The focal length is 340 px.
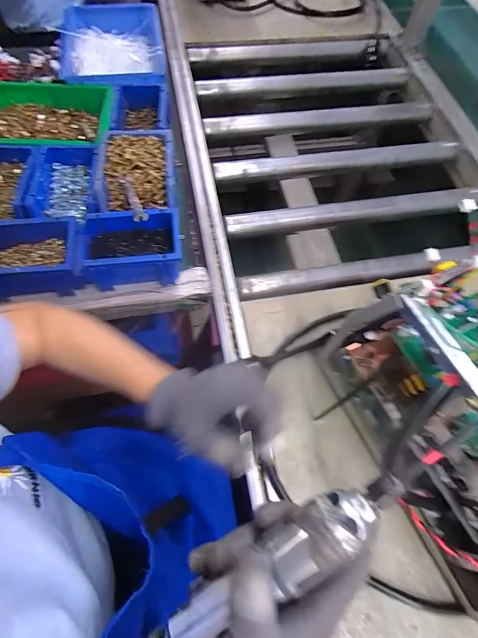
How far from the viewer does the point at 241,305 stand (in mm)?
571

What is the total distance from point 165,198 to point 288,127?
1.483ft

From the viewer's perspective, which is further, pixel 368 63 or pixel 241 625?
pixel 368 63

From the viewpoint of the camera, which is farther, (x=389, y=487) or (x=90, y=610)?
(x=90, y=610)

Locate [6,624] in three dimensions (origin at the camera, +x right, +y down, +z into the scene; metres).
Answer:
(-0.134, 0.175, 0.195)

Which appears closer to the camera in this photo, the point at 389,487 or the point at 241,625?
the point at 241,625

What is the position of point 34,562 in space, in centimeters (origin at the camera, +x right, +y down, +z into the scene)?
(-13.7, 16.3, 22.8)

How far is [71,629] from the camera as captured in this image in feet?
0.747

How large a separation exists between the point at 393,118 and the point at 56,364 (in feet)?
3.160

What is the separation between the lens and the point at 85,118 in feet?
2.293

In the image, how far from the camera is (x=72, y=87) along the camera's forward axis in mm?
673

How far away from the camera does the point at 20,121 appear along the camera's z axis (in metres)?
0.672

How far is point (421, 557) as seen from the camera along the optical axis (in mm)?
430

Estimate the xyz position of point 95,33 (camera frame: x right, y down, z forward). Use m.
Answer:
(-0.337, -0.668, 0.798)

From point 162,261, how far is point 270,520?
1.185ft

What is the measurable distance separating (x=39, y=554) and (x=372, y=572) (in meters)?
0.374

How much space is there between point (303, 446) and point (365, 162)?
2.110ft

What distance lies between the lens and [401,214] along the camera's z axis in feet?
2.387

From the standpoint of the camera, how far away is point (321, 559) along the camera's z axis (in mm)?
214

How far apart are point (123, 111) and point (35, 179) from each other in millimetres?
250

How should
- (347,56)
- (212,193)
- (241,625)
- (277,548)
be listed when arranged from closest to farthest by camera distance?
1. (241,625)
2. (277,548)
3. (212,193)
4. (347,56)

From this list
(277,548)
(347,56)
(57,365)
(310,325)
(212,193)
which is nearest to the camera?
(277,548)

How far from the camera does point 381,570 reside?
0.412 m
